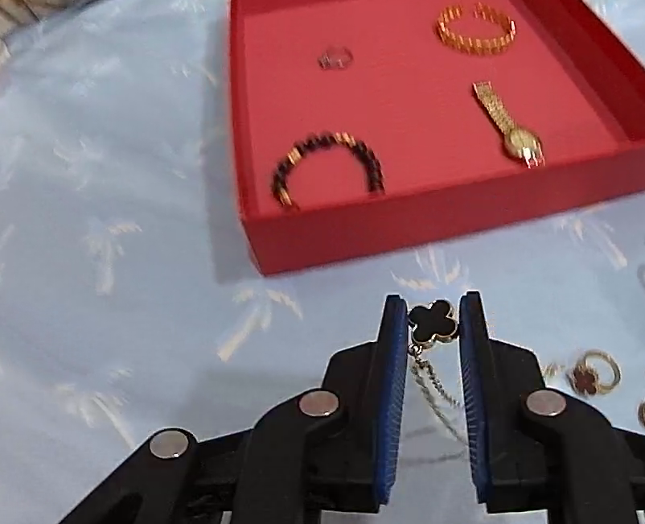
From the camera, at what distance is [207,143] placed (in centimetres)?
30.0

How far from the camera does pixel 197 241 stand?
0.843 feet

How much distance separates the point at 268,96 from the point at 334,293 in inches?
5.82

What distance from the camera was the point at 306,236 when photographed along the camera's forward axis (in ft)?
0.703

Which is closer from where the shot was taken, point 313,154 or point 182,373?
point 182,373

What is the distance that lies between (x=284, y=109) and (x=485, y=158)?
128 mm

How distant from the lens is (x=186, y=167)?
0.290 metres

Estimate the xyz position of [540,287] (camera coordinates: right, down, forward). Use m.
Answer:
(0.102, 0.014, 0.218)

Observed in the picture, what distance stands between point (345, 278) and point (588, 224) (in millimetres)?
132

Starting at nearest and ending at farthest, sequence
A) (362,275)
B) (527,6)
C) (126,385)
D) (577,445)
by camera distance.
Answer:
(577,445), (126,385), (362,275), (527,6)

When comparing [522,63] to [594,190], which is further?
[522,63]

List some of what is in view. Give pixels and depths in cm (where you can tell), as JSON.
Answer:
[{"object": "gold watch", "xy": [509, 126], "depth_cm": 27.5}, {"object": "red clover", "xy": [594, 373], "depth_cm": 18.0}, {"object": "small ring", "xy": [337, 56]}, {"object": "dark beaded bracelet", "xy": [328, 163]}, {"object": "gold chain-link cuff", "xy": [476, 28]}, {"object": "pale blue cloth", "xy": [28, 301], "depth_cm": 24.1}]

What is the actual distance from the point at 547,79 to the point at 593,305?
177mm

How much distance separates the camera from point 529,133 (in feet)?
0.877

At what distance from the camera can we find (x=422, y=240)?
0.765ft

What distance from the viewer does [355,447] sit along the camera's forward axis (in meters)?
0.074

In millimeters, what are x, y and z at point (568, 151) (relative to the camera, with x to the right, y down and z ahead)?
(147, -64, 265)

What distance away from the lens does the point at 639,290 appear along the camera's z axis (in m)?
0.207
